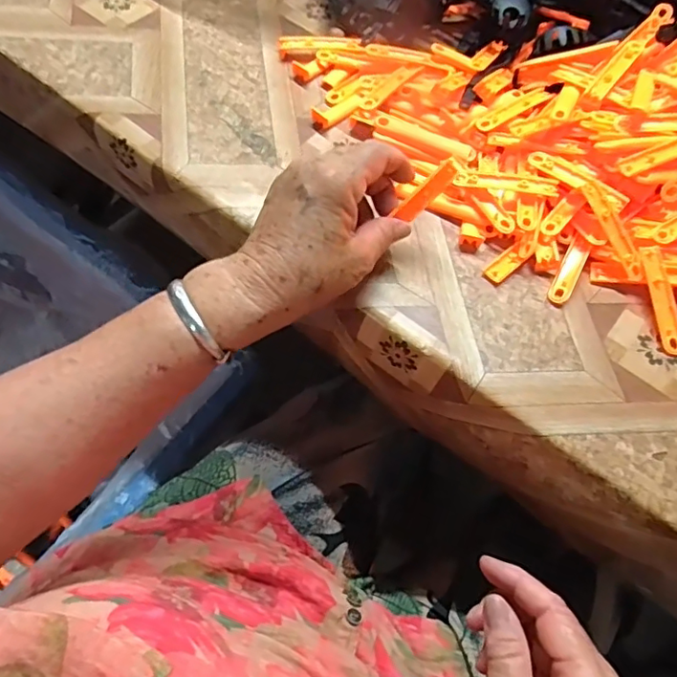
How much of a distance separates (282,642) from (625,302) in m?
0.31

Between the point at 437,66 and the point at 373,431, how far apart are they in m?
0.32

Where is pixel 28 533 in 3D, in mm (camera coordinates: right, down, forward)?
(-177, 111, 314)

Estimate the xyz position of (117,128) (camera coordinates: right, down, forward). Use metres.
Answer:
(-0.171, -0.162, 0.426)

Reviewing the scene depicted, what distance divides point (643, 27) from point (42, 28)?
1.634ft

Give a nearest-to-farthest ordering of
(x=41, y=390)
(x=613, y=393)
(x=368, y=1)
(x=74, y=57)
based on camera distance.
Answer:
(x=41, y=390)
(x=613, y=393)
(x=74, y=57)
(x=368, y=1)

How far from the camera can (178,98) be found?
447mm

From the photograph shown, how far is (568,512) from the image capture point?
14.62 inches

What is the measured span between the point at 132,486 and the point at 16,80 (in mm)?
404

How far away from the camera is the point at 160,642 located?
23.2 centimetres

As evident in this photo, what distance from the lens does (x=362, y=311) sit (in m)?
0.37

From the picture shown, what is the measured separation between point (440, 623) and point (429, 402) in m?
0.18

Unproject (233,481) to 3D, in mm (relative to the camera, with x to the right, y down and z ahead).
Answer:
(-87, 119, 459)

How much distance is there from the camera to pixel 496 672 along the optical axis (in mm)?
279

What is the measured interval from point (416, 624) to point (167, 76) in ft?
1.59

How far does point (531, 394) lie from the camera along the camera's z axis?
35.1 centimetres

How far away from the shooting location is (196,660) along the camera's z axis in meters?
0.23

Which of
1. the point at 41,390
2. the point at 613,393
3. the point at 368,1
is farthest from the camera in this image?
the point at 368,1

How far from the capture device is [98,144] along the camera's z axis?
17.67 inches

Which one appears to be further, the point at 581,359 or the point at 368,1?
the point at 368,1

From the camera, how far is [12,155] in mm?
1029

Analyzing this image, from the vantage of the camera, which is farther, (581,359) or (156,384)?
(581,359)

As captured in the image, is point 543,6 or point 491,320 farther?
point 543,6
